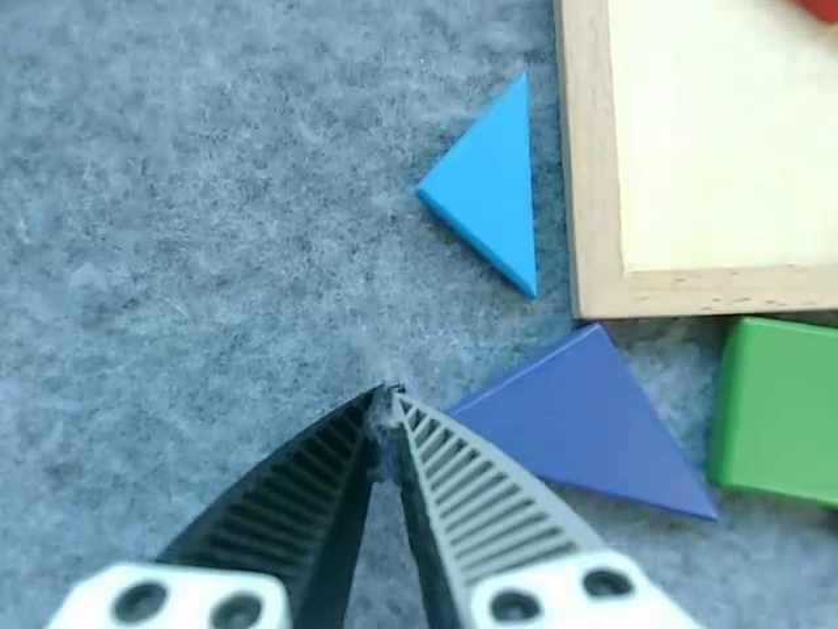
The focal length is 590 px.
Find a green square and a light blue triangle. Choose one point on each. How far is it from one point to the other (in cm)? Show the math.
Green square: at (779, 410), depth ~ 11.4 cm
Light blue triangle: at (491, 190), depth ~ 11.9 cm
Difference across the image ~ 7.0 cm
Depth difference = 11.9 - 11.4 = 0.5 cm
Straight-line distance = sqrt(difference across the image**2 + depth difference**2) = sqrt(7.0**2 + 0.5**2) = 7.0 cm
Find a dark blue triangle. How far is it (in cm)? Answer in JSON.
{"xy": [583, 419], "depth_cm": 11.4}
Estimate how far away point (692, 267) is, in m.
0.12
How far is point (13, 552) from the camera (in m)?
0.13
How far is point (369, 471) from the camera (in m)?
0.12
